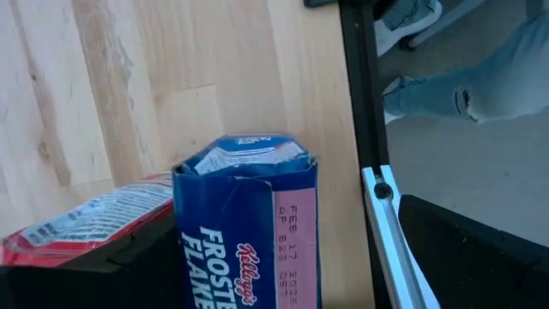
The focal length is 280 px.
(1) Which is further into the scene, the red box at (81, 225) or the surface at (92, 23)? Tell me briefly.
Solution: Looks like the surface at (92, 23).
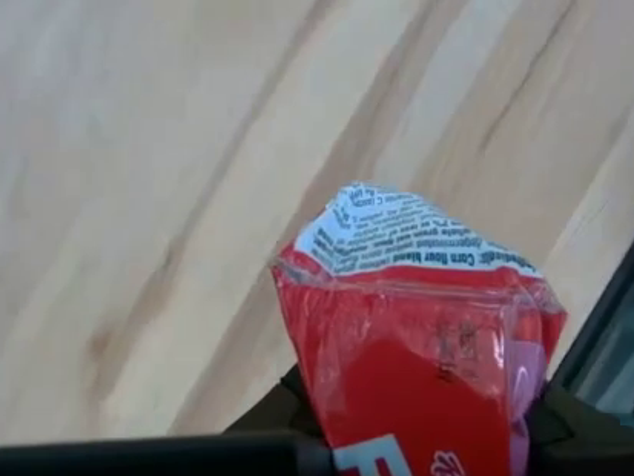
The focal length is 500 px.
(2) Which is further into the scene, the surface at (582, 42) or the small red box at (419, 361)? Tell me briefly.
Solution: Looks like the surface at (582, 42).
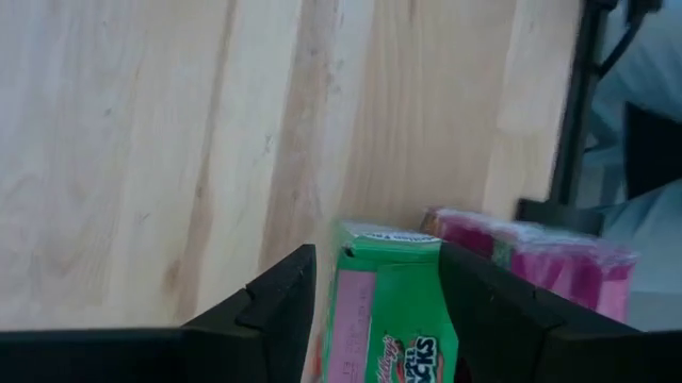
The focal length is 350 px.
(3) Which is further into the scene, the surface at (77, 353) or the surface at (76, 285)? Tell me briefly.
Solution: Looks like the surface at (76, 285).
